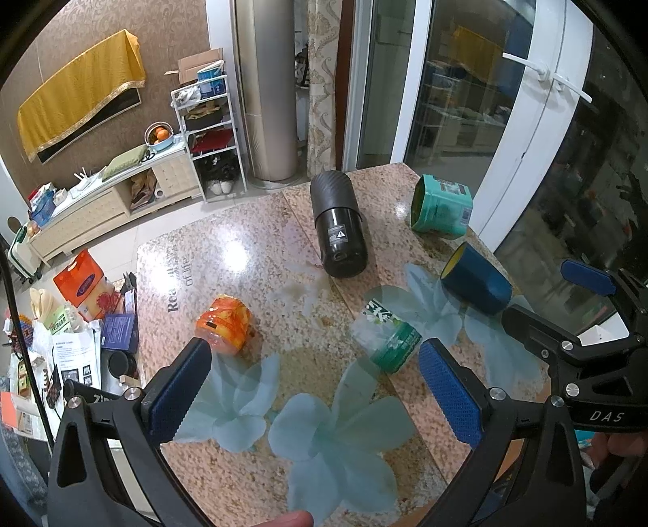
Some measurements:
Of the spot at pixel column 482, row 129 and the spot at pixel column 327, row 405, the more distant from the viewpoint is the spot at pixel column 482, row 129.
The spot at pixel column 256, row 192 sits 1.66 m from the camera.
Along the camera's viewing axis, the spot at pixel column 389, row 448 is 0.24 m out.
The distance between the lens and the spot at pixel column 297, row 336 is 0.33 m.
